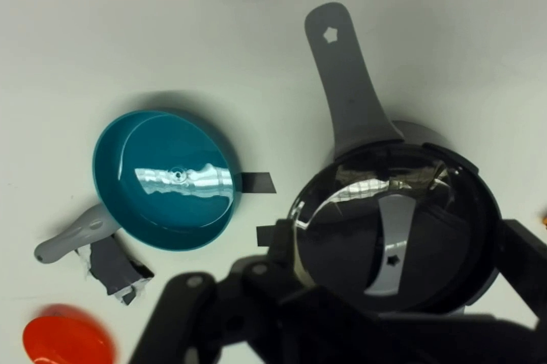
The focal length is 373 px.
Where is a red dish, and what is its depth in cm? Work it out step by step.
Location: (67, 340)
Edge pixels: (22, 340), (110, 340)
Span in the image = 110 - 22 = 88 px
Actual span ≈ 8.8 cm
Distance = focal length · actual span / span in the image = 373 · 8.8 / 88 = 37.3 cm
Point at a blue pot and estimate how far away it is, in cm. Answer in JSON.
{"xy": [171, 202], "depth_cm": 31.4}
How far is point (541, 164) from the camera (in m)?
0.261
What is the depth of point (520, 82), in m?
0.244
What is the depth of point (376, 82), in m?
0.257
